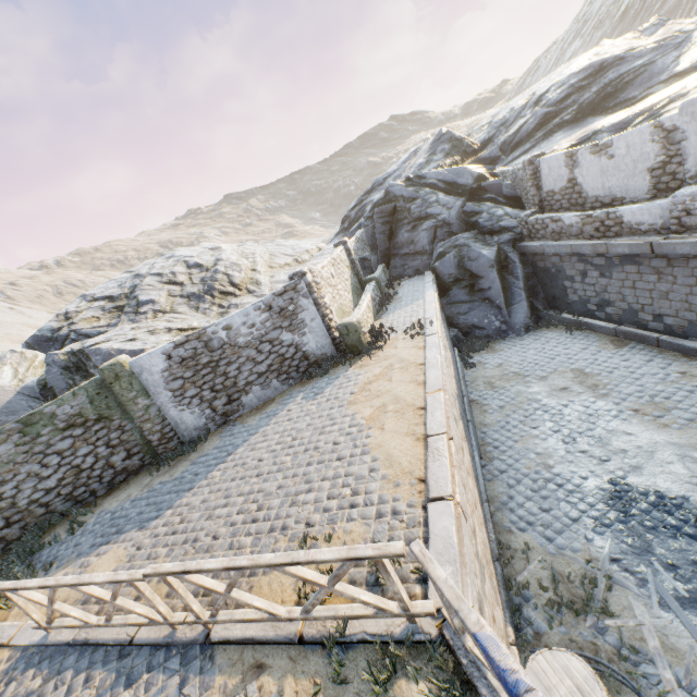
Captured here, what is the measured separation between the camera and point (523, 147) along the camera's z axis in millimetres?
21281

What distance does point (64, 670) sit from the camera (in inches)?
203

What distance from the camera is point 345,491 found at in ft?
20.0

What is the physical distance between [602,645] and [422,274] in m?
14.9

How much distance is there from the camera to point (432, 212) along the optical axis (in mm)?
17078

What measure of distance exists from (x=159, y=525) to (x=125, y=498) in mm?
2584

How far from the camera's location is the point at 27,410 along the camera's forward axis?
11.9 metres

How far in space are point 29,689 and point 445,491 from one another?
6752mm

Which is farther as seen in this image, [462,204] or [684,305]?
[462,204]

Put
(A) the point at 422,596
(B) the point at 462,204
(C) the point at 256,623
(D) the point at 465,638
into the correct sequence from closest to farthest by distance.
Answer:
1. (D) the point at 465,638
2. (A) the point at 422,596
3. (C) the point at 256,623
4. (B) the point at 462,204

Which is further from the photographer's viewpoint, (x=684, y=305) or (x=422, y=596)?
(x=684, y=305)

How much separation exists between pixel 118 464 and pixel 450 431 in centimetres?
946

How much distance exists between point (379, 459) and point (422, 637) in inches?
119

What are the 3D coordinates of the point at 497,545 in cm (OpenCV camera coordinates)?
(318, 421, 746)

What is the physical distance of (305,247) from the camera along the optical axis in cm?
2461

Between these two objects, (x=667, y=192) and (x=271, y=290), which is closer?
(x=667, y=192)

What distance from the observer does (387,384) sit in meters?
8.92

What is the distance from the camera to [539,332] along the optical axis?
48.1 feet

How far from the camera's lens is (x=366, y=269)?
18531mm

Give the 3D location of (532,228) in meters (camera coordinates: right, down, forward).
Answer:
(7.80, -5.11, 14.81)

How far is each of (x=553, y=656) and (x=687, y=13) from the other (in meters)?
105

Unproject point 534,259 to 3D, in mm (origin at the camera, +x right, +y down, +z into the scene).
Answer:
(8125, -3884, 15250)

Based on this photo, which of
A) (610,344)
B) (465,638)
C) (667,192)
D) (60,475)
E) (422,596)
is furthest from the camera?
(610,344)
